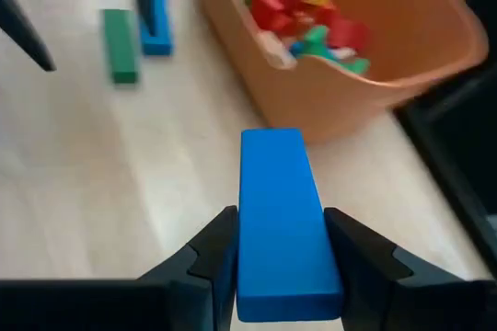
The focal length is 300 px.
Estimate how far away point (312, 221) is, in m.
0.097
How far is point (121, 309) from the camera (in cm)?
3.6
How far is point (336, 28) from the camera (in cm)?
31.9
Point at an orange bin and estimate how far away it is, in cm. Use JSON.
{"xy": [314, 97], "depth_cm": 22.4}
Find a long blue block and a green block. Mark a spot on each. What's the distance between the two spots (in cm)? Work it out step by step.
Long blue block: pixel (156, 44), depth ≈ 28.3 cm
Green block: pixel (116, 17), depth ≈ 28.0 cm
Offset in the image plane ≈ 4.5 cm
Depth offset = 28.3 − 28.0 = 0.3 cm
Distance = √(offset in the image plane² + depth offset²) = √(4.5² + 0.3²) = 4.5 cm
